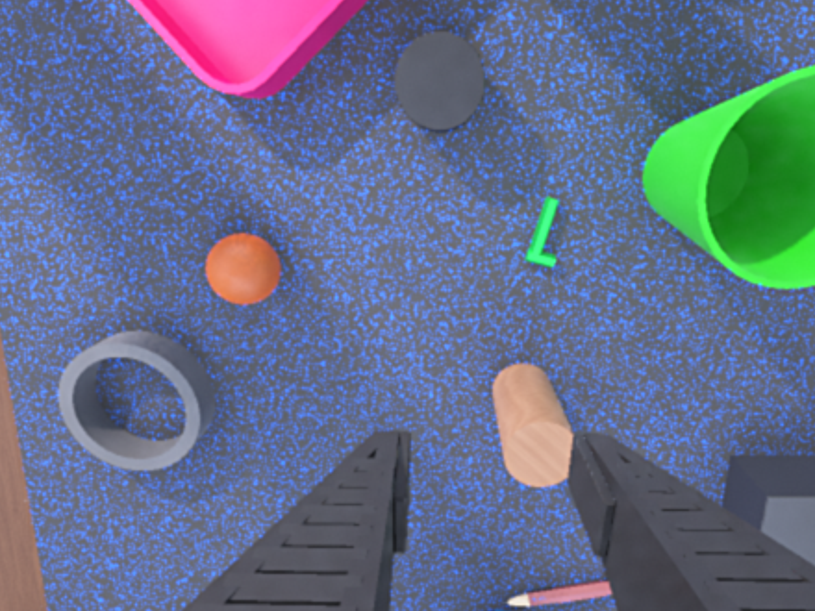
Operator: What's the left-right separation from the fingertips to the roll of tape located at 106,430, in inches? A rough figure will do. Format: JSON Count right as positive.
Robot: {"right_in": -9}
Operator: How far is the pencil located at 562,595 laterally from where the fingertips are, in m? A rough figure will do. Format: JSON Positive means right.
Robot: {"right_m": 0.09}
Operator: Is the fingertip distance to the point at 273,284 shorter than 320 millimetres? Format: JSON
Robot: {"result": true}
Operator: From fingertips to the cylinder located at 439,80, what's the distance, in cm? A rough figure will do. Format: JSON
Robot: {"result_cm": 24}
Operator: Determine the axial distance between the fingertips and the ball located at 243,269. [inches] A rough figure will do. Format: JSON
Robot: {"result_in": 9}
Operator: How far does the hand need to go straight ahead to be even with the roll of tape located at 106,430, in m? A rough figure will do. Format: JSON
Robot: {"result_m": 0.25}
